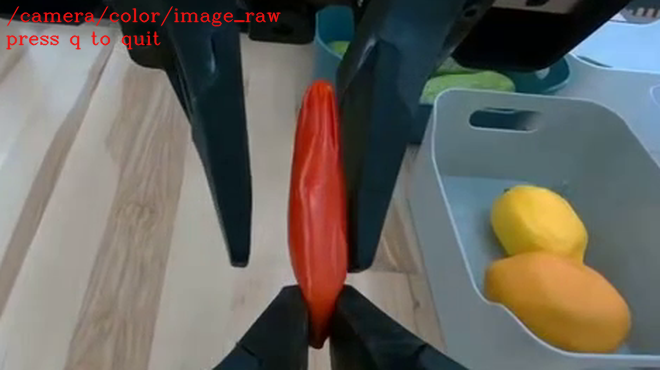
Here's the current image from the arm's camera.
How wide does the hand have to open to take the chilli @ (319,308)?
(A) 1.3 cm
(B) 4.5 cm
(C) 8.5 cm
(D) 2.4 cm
A
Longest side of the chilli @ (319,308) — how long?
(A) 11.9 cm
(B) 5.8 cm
B
